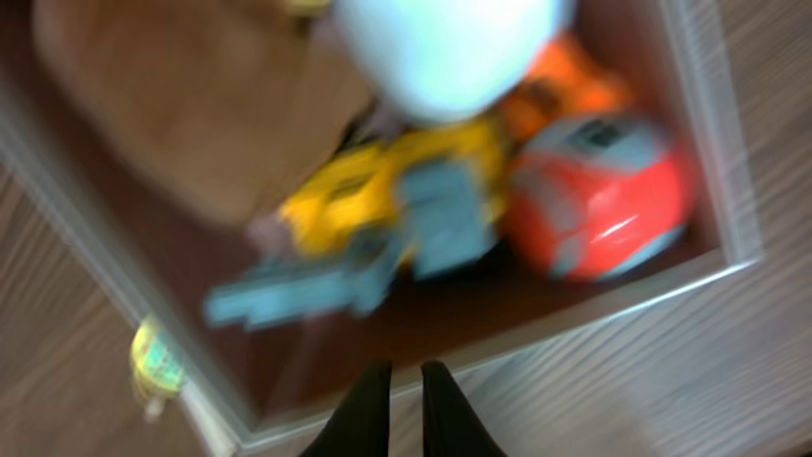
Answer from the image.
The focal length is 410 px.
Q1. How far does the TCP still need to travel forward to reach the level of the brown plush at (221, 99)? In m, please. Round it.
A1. about 0.06 m

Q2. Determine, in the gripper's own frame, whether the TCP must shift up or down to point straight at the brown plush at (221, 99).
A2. up

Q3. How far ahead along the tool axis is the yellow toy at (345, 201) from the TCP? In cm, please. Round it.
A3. about 7 cm

